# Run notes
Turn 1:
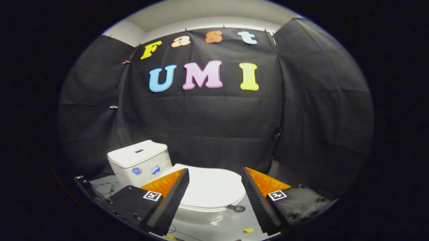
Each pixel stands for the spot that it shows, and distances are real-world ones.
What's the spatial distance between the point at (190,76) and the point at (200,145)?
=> 75.9 centimetres.
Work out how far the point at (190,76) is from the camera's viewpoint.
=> 89.3 centimetres.
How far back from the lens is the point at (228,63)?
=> 85.5 centimetres.
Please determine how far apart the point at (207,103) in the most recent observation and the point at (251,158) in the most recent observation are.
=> 74.6 centimetres.
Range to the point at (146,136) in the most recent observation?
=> 100.6 centimetres.
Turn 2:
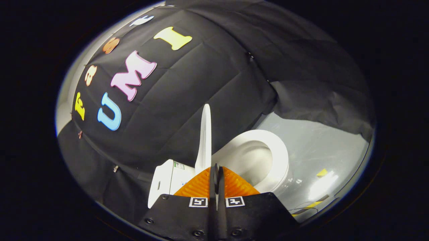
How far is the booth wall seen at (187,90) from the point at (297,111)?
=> 104.7 centimetres.
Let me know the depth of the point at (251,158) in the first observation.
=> 99.2 centimetres.
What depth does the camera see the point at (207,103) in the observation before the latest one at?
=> 92.7 centimetres.
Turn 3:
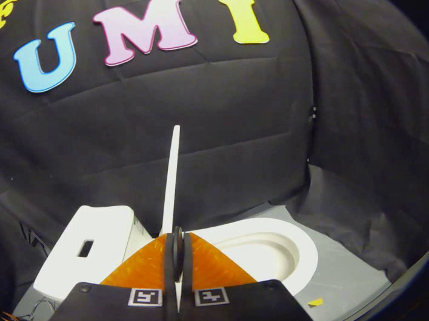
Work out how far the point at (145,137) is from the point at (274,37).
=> 78.9 centimetres.
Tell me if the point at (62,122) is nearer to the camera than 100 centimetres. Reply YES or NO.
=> YES.
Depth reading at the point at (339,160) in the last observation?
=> 87.6 centimetres.
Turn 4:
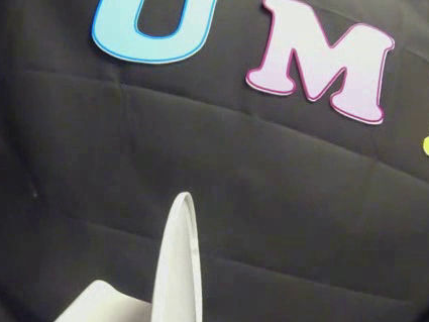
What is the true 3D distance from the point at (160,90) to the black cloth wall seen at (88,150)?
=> 25.2 centimetres.
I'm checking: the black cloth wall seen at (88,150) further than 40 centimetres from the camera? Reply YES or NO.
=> YES.
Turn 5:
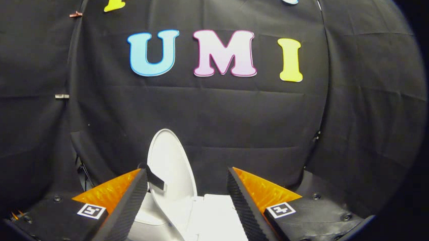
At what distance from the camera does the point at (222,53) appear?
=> 84.7 centimetres.
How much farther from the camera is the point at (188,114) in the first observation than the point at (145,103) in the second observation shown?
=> 29.8 centimetres.
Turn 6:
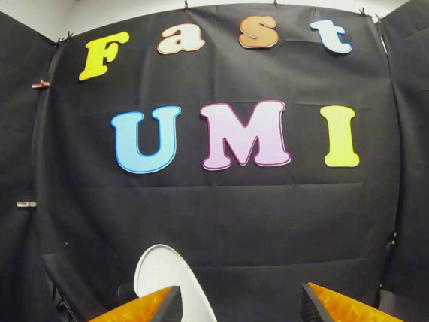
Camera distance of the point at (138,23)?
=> 101.7 centimetres.
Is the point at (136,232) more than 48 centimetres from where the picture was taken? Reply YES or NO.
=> YES.
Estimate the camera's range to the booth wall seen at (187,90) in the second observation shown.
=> 72.4 centimetres.
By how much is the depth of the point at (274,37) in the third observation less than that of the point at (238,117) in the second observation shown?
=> 29.9 centimetres.
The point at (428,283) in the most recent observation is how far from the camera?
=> 58.8 centimetres.
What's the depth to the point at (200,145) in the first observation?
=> 99.9 centimetres.
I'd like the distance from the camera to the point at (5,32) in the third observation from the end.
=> 68.4 centimetres.
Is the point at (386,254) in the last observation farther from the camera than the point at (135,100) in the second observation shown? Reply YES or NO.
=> YES.
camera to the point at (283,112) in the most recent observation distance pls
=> 97.1 centimetres.
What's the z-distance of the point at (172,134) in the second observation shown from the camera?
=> 84.0 centimetres.
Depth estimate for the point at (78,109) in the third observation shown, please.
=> 61.6 centimetres.
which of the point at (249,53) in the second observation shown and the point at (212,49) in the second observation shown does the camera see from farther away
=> The point at (249,53) in the second observation shown.
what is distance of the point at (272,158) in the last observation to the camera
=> 96.7 centimetres.
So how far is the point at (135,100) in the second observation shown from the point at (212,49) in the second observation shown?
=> 72.7 centimetres.
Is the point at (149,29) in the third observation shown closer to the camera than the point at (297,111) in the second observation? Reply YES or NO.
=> YES.
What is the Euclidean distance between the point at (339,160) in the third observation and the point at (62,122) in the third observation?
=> 133.7 centimetres.
